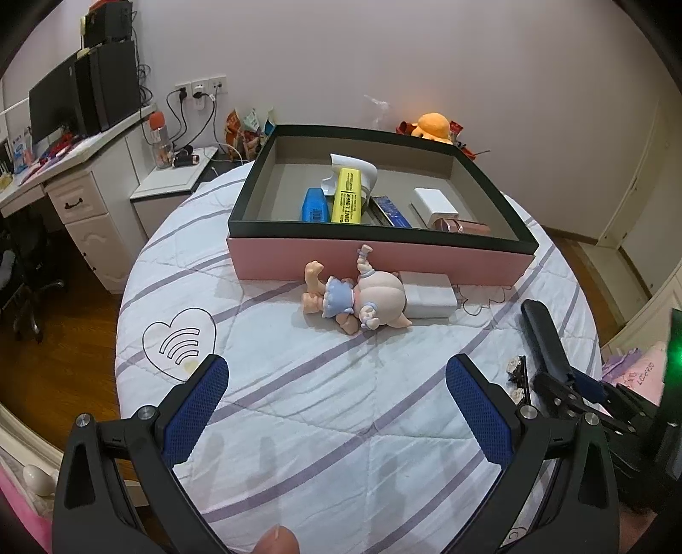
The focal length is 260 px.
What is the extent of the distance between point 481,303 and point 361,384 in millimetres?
142

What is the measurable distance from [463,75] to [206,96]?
1172 mm

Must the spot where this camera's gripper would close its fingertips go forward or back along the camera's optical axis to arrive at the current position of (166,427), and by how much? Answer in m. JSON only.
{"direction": "back", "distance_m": 0.074}

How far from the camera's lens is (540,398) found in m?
0.155

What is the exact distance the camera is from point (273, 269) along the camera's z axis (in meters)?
0.207

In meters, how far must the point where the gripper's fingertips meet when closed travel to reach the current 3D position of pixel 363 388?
0.054

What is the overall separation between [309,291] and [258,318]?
0.148ft

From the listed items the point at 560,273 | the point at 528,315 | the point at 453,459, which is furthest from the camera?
the point at 560,273

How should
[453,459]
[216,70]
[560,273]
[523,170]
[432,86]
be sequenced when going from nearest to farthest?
1. [453,459]
2. [560,273]
3. [216,70]
4. [432,86]
5. [523,170]

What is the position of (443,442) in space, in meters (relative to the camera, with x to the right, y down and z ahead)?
(0.072, 0.108, 0.140)

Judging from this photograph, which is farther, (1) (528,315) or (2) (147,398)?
(1) (528,315)

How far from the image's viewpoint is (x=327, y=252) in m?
0.197

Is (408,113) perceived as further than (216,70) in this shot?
Yes

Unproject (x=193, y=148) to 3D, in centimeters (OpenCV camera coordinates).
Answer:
(-68.2, -63.9, 102.1)

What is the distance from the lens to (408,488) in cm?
12.0

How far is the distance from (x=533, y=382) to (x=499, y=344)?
0.163 ft

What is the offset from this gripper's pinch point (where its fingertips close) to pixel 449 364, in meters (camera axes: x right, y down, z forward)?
(0.052, 0.003, -0.025)

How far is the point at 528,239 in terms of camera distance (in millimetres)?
214

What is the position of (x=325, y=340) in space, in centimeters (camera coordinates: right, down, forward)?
(-0.7, 4.3, 18.7)

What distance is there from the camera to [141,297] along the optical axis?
18.9 cm

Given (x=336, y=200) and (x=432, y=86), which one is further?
(x=432, y=86)

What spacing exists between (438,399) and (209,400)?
0.484 ft

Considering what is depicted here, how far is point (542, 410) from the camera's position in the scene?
0.484ft

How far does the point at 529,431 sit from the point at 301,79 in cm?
122.5

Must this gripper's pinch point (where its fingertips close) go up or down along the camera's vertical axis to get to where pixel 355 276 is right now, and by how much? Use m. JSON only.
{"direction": "up", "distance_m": 0.038}

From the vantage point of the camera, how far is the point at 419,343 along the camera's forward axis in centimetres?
19.1

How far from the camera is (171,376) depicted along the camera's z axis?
152 mm
